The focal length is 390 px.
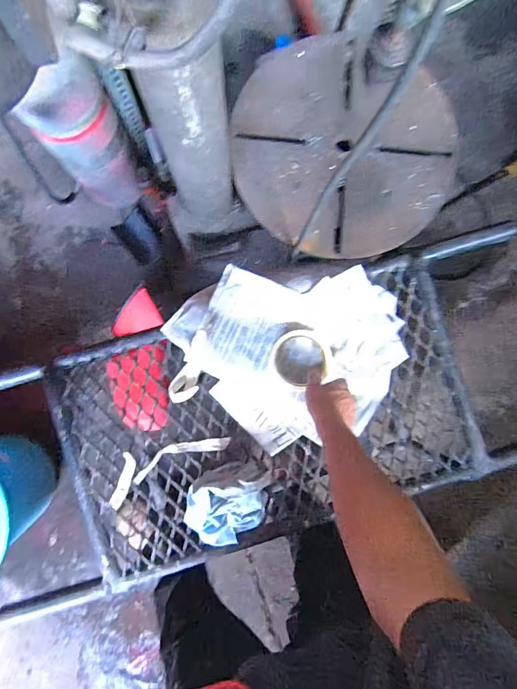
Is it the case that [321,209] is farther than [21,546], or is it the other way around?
[21,546]

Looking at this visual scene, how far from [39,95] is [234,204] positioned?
1.263ft

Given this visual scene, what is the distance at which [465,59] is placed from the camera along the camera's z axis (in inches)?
53.67

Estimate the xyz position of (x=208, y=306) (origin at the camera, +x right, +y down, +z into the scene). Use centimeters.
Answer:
(-8.5, -6.4, 66.9)

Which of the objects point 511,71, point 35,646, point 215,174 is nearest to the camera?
point 215,174

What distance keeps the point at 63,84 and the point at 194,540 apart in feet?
2.72

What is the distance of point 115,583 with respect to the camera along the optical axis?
64.9cm

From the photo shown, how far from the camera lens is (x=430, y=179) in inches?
27.51

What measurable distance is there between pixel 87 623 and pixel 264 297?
1.16m

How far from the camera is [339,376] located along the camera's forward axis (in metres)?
0.65

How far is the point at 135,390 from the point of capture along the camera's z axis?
666 millimetres

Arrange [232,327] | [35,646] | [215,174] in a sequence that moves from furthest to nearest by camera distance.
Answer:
[35,646]
[232,327]
[215,174]

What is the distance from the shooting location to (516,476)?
129.7 cm

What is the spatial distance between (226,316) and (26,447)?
80.9cm

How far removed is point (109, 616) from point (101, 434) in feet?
2.82

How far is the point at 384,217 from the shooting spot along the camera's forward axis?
2.256 feet

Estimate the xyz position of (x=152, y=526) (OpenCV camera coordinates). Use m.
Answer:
(-0.175, 0.302, 0.653)

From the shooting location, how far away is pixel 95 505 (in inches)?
25.29

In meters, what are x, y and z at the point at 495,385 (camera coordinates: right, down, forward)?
(0.738, 0.128, 1.229)

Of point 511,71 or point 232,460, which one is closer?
point 232,460

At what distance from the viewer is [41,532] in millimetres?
1156

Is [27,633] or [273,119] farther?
[27,633]

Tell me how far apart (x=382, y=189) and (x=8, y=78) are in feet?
1.89
